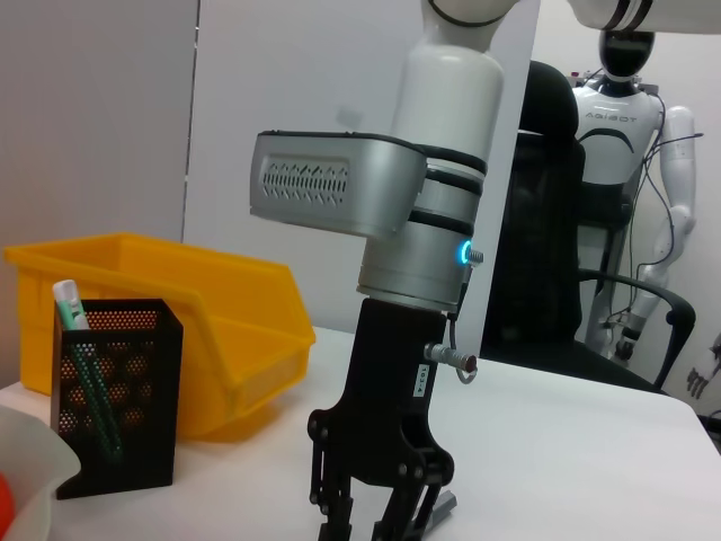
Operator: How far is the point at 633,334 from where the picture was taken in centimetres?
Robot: Around 232.2 cm.
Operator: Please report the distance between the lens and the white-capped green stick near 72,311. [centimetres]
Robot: Around 44.2 cm.
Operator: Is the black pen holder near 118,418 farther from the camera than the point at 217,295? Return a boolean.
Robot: False
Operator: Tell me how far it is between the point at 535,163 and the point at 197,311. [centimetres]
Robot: Around 164.0 cm.
